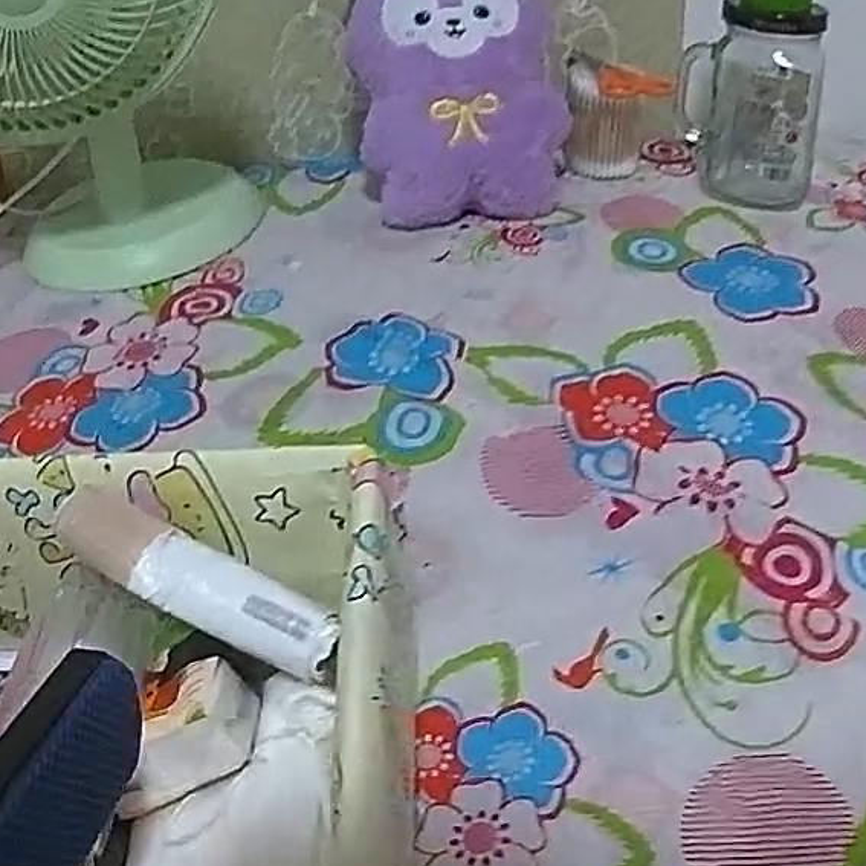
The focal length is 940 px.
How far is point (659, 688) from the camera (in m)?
0.32
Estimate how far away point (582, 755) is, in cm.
29.9
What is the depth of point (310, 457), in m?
0.28
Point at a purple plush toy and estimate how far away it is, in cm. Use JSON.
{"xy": [457, 74], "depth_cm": 58.3}
